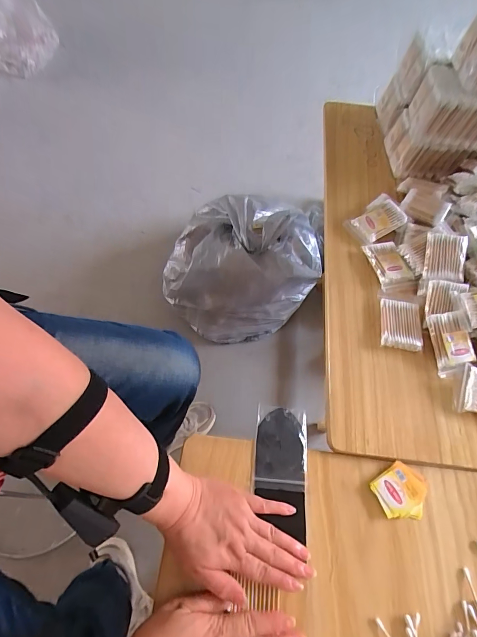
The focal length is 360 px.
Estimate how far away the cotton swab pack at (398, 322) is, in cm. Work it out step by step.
Edges: (403, 294), (403, 350)
Real size ≈ 8.3 cm
Size in the image = 350 - 294 = 56 px
Depth = focal length × real size / size in the image = 360 × 8.3 / 56 = 53.4 cm
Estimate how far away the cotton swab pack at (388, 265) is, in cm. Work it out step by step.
Edges: (376, 243), (398, 285)
Real size ≈ 7.6 cm
Size in the image = √((398 - 376)² + (285 - 243)²) = 47 px
Depth = focal length × real size / size in the image = 360 × 7.6 / 47 = 58.2 cm
